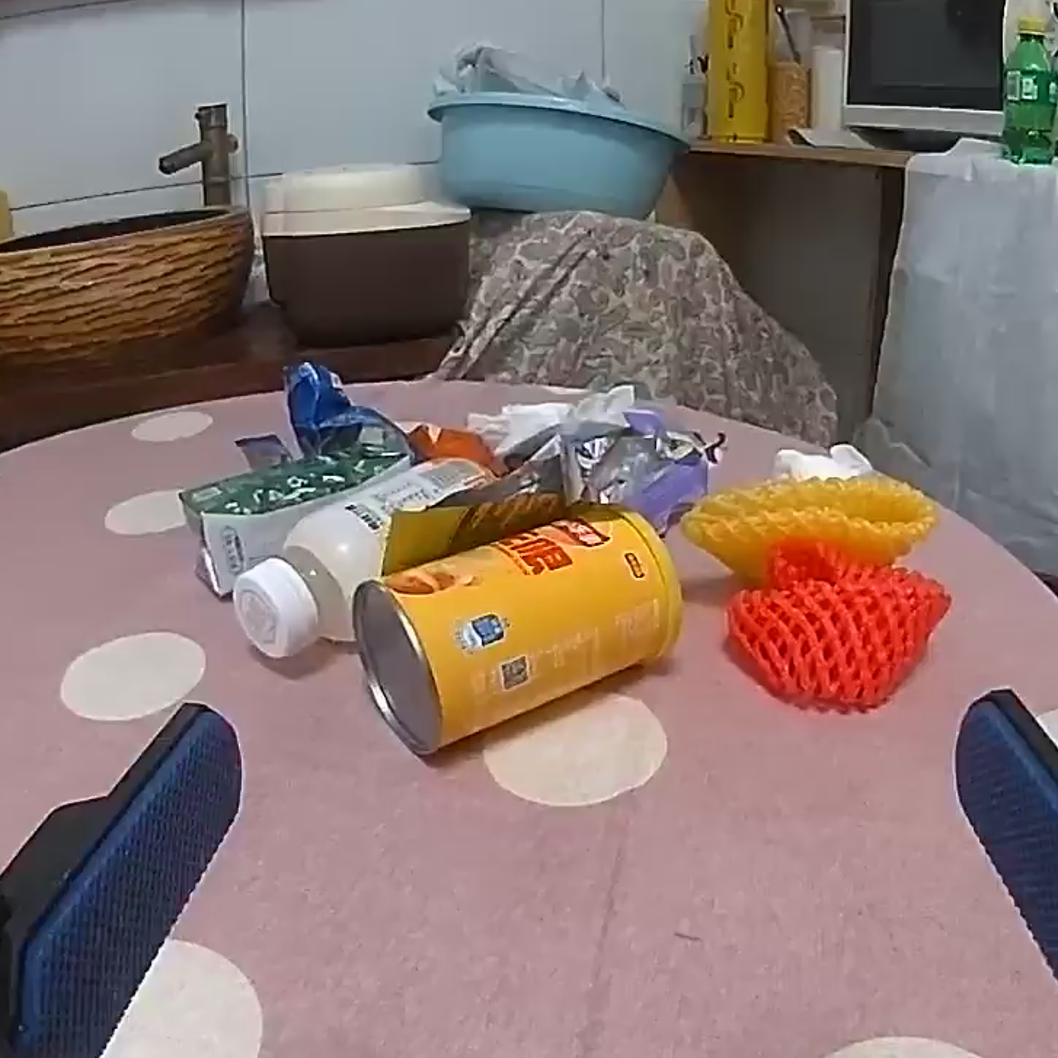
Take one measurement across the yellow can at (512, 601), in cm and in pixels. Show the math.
Real size: about 6.2 cm
Edge pixels: (492, 545), (548, 703)
Apparent size = sqrt((548 - 492)^2 + (703 - 545)^2) = 168 px
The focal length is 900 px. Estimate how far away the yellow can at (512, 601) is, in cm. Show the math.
Distance = focal length * real size / apparent size = 900 * 6.2 / 168 = 33.2 cm
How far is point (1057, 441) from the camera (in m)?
0.79
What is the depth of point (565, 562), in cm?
33.1
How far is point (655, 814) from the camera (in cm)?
28.9
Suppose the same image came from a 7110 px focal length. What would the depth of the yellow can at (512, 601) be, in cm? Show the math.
Distance = focal length * real size / apparent size = 7110 * 6.2 / 168 = 262.4 cm
